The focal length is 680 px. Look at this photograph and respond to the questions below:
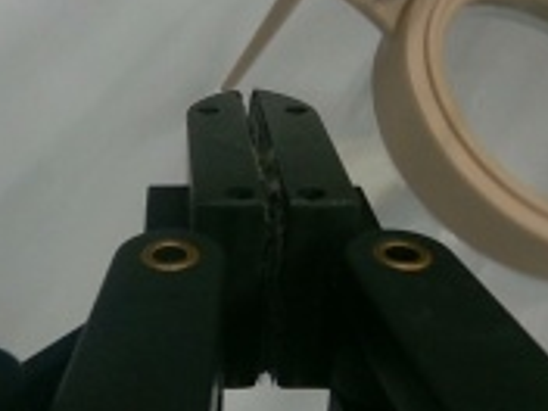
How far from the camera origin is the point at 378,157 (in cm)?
25.3

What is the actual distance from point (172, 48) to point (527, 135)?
14.8cm

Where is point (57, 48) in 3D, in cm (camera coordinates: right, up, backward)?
(-7.5, 5.5, -22.5)

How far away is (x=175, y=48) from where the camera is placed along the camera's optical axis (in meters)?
0.242

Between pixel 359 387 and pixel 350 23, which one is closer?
pixel 359 387

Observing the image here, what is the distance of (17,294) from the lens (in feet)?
0.620

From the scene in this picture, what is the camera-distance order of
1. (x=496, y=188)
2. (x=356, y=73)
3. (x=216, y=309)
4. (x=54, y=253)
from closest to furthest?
(x=216, y=309)
(x=496, y=188)
(x=54, y=253)
(x=356, y=73)

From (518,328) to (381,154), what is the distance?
0.189m

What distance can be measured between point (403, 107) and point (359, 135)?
107 mm

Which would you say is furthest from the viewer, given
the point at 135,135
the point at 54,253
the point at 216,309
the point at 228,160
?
the point at 135,135

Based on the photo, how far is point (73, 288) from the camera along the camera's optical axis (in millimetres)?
195

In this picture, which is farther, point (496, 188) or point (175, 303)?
point (496, 188)

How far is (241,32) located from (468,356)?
210 millimetres

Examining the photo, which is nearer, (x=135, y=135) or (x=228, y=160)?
(x=228, y=160)

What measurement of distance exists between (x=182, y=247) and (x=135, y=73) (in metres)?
0.166

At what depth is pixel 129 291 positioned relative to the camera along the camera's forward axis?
0.071 meters

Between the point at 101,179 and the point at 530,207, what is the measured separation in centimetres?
12.8

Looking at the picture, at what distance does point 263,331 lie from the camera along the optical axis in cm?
9.0

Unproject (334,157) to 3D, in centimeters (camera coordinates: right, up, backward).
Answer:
(0.8, 0.7, -9.8)

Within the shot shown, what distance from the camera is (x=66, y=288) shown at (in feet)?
0.639

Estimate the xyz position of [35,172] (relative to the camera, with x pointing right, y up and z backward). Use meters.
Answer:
(-0.075, 0.010, -0.205)

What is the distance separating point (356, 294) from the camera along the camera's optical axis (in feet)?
0.249

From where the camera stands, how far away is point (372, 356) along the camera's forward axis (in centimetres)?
7.3
